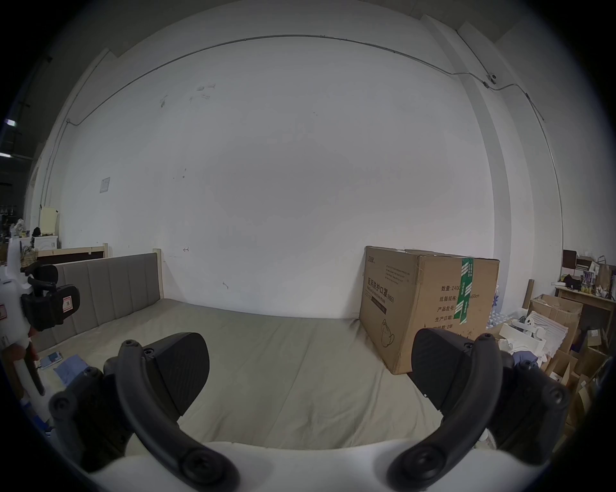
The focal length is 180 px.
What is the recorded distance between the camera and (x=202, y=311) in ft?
3.430

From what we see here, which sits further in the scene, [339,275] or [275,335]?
[339,275]

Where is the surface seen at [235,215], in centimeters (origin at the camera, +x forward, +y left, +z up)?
(114.0, 47.9, 20.8)

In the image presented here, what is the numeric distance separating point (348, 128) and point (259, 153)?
26.01 inches

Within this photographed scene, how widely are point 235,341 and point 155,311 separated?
2.119ft

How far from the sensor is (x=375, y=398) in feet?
1.461

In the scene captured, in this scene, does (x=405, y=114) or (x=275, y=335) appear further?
(x=405, y=114)

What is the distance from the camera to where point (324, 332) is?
95.4cm

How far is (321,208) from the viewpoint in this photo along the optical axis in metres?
1.149

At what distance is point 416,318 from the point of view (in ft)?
1.819

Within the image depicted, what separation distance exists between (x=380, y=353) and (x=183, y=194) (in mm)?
1598

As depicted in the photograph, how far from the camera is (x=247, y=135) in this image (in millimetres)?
1113

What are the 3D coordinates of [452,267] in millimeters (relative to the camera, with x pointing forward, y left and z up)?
(545, -547, -79)

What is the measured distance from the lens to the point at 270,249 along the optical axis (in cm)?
115.4

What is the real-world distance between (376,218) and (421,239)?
0.389m

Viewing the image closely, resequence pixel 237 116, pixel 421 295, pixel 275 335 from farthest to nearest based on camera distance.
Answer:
pixel 237 116 > pixel 275 335 > pixel 421 295

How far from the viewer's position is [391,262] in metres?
0.768

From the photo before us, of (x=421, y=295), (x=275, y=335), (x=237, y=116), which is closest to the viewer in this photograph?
(x=421, y=295)

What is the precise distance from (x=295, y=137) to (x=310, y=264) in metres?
0.881

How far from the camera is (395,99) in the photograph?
110.7 centimetres

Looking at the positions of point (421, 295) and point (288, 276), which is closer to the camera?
point (421, 295)

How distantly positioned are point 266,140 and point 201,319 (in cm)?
124.4

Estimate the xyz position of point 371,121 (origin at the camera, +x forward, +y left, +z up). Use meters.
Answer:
(1.120, -0.485, 0.944)
